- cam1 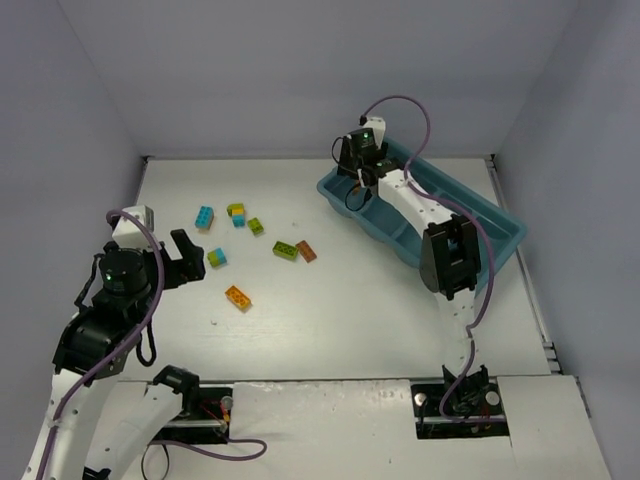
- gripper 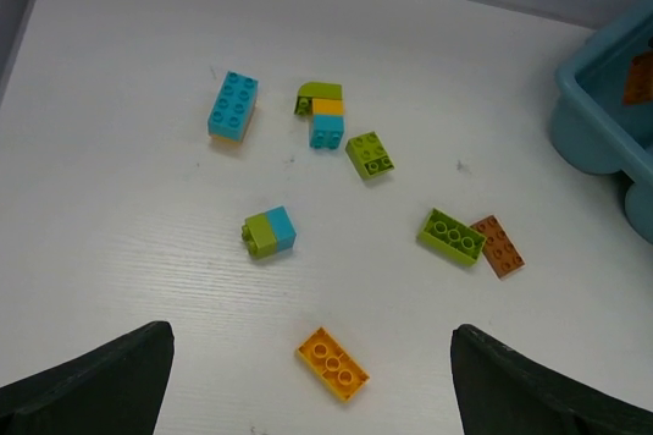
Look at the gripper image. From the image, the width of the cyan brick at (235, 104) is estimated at 0.035 m.
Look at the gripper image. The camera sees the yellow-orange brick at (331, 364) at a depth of 0.425 m.
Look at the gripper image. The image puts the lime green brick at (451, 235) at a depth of 0.485 m.
